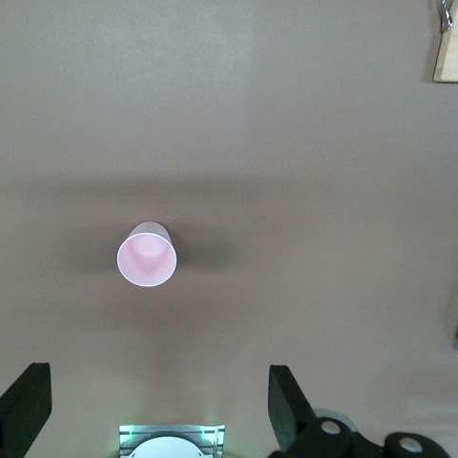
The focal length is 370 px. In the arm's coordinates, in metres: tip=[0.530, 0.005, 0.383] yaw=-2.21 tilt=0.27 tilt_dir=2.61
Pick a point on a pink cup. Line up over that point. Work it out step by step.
Pink cup: at (147, 253)
Going straight down, the gripper lands at: (168, 181)
Offset right in the image ≈ -0.035 m
Offset up in the image ≈ -0.105 m
Image right, in the arm's axes = (cos(yaw), sin(yaw)) = (cos(-2.21), sin(-2.21)) = (-0.597, -0.803)
Image up, in the arm's axes = (-sin(yaw), cos(yaw)) = (0.803, -0.597)
Move = offset right · image right + offset up · image up = -0.035 · (-0.597, -0.803) + (-0.105) · (0.803, -0.597) = (-0.063, 0.091) m
Target = tip + move = (0.530, 0.005) + (-0.063, 0.091) = (0.467, 0.096) m
Distance to move = √((-0.063)² + 0.091²) = 0.111 m
Lined up already (within 0.02 m)? 0.111 ≥ 0.02, so no
